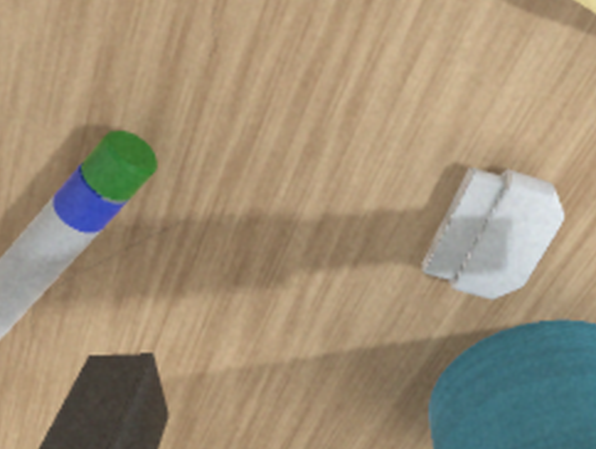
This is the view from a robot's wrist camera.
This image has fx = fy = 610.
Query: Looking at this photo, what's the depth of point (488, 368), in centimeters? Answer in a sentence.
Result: The z-distance from the camera to point (488, 368) is 17 cm.
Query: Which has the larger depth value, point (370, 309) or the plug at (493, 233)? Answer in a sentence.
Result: Between point (370, 309) and the plug at (493, 233), the one lying at greater depth is point (370, 309).
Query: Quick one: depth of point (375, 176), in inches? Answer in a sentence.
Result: From the viewpoint of this photo, point (375, 176) is 6 in away.
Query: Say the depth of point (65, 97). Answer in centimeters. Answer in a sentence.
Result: Along the camera's viewing axis, point (65, 97) is 14 cm out.
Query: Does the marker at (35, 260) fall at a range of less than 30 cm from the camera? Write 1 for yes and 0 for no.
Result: 1
